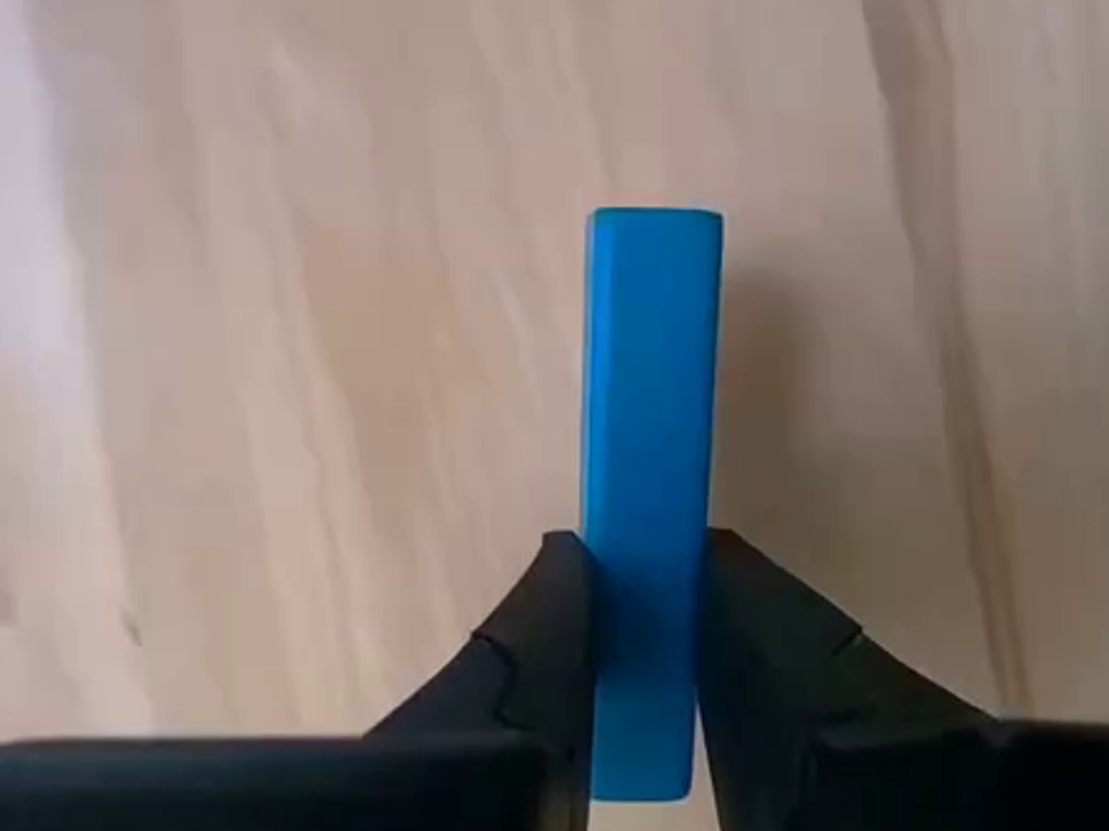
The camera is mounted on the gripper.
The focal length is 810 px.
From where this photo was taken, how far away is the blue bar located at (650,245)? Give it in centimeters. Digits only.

9.5

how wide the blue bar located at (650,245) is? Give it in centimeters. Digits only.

1.5

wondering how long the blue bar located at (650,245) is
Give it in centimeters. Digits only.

7.3

